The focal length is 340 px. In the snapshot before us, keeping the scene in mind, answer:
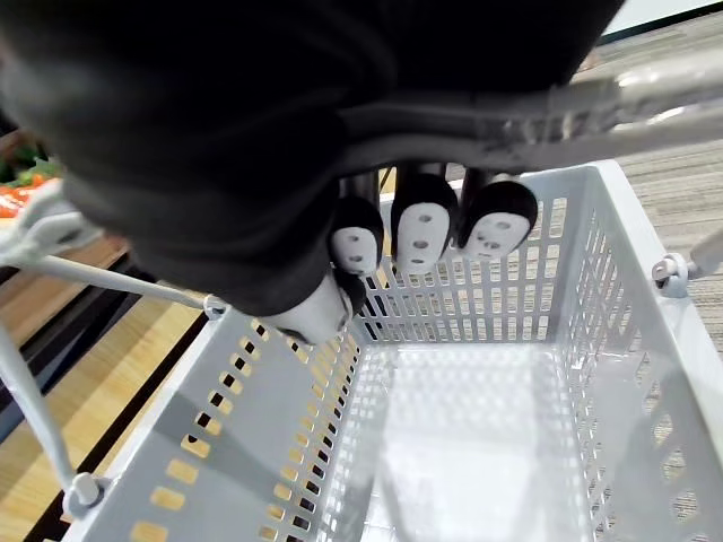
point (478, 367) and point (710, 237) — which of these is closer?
point (710, 237)

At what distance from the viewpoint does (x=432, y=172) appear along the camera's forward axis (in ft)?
0.272

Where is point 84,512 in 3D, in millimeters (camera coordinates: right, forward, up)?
(-114, 142, -97)

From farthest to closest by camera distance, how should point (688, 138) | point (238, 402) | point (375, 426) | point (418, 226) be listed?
point (375, 426), point (238, 402), point (418, 226), point (688, 138)

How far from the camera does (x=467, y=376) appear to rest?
347 mm

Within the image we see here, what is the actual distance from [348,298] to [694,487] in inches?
4.51

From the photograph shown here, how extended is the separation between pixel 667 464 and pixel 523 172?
0.417 feet

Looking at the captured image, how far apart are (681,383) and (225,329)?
22.7 cm

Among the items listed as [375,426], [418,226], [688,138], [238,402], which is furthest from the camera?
[375,426]

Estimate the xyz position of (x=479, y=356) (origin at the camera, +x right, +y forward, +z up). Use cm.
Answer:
(13.2, 35.5, -7.5)

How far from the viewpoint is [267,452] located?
0.835 feet

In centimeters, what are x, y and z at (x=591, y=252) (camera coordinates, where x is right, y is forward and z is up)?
(15.5, 22.1, 2.1)

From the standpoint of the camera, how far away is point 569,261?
263mm

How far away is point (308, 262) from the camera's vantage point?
74 millimetres

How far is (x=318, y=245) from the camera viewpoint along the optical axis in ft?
0.243

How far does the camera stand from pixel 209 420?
0.689ft

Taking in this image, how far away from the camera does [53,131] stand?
0.042 m

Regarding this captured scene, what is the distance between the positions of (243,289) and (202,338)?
17.4cm

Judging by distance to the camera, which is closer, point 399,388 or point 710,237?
point 710,237

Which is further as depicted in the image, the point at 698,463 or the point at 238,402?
the point at 238,402

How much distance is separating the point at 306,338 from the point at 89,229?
7.3 cm

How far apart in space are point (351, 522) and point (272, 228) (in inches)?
12.83

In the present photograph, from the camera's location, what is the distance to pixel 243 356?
239mm
